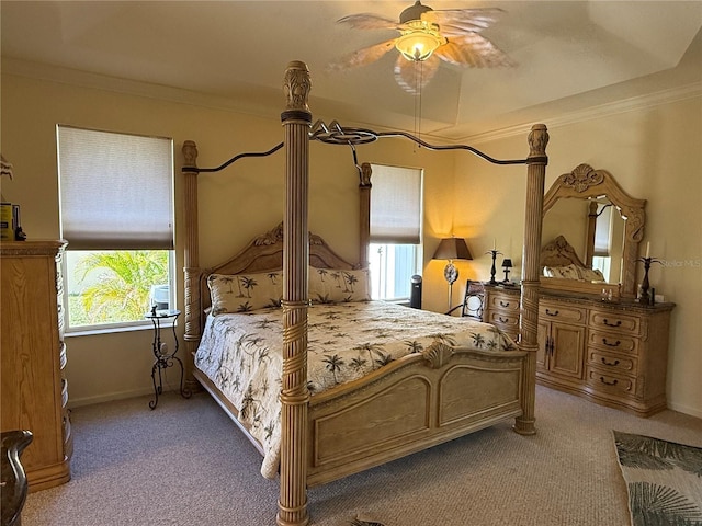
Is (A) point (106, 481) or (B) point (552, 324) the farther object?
(B) point (552, 324)

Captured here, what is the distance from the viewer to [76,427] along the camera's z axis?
10.1 ft

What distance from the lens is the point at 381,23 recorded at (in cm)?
239

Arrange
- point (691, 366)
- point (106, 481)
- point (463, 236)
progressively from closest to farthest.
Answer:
point (106, 481), point (691, 366), point (463, 236)

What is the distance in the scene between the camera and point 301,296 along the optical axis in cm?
199

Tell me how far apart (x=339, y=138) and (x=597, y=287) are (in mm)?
2781

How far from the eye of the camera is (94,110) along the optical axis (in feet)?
11.2

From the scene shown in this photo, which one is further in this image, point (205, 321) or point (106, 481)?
point (205, 321)

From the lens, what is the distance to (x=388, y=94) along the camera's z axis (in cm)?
400

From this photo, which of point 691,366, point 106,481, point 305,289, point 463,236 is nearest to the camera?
point 305,289

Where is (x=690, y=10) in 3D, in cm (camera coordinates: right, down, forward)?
(204, -152, 255)

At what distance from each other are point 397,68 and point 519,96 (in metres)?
1.48

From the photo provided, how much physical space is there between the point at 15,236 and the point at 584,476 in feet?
11.7

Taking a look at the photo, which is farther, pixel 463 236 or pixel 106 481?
pixel 463 236

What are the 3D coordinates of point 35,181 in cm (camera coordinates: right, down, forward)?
(-239, -62, 322)

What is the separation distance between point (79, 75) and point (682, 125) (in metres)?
4.84

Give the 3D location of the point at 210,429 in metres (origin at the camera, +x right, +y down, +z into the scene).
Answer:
(-1.03, 1.22, 3.11)

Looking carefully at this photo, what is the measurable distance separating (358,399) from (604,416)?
235cm

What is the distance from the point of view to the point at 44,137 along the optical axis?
127 inches

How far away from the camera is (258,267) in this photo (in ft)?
13.5

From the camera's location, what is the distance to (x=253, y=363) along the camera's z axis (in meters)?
2.57

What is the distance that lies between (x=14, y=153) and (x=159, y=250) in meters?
1.23

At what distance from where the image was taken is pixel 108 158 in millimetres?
3482
